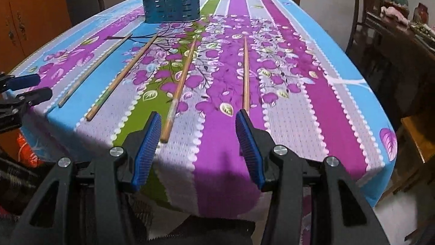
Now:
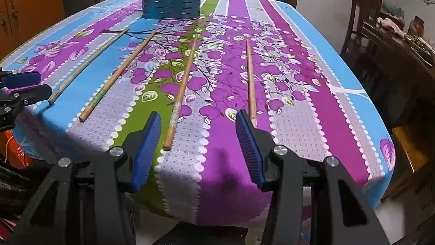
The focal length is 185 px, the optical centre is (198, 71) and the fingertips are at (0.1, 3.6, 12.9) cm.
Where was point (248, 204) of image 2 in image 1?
[248, 195]
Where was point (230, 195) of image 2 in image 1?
[228, 186]
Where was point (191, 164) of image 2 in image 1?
[185, 154]
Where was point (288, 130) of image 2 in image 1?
[282, 121]
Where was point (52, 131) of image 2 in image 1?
[61, 130]
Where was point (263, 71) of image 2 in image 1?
[259, 66]
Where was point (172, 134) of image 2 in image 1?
[169, 128]
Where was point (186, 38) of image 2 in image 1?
[185, 40]
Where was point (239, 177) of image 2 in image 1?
[235, 168]
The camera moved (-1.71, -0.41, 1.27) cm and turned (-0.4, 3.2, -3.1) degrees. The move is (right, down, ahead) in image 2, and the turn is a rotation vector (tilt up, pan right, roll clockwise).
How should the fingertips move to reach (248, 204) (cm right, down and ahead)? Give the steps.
In image 1: (248, 195)
Lens distortion: too large to triangulate
Estimated depth ≈ 12.0 cm
Right of the camera ≈ 4.2 cm
Down from the camera ≈ 11.1 cm
Offset = (right, down, depth) - fingertips = (4.2, 11.1, 12.0) - (0.1, 3.6, 12.9) = (4.1, 7.5, -0.9) cm
Between the fingers? no
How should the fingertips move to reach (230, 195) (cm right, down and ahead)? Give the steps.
In image 1: (228, 186)
Lens distortion: too large to triangulate
Estimated depth ≈ 11.9 cm
Right of the camera ≈ 2.5 cm
Down from the camera ≈ 9.7 cm
Offset = (right, down, depth) - fingertips = (2.5, 9.7, 11.9) - (0.1, 3.6, 12.9) = (2.4, 6.1, -1.0) cm
Between the fingers? no
